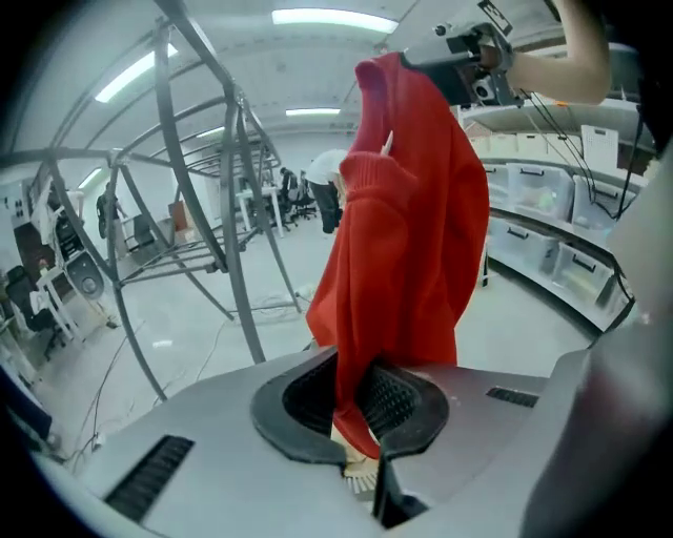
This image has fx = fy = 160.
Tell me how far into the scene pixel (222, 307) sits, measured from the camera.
About 743 millimeters
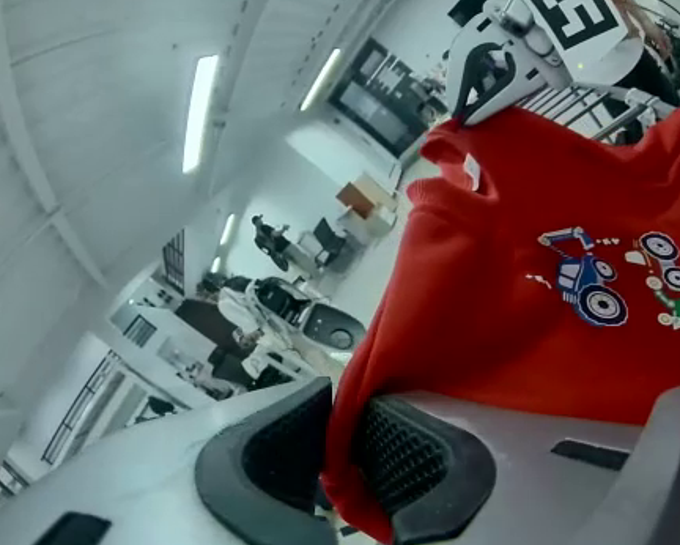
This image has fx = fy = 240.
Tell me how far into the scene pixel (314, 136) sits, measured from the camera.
About 4075 millimeters
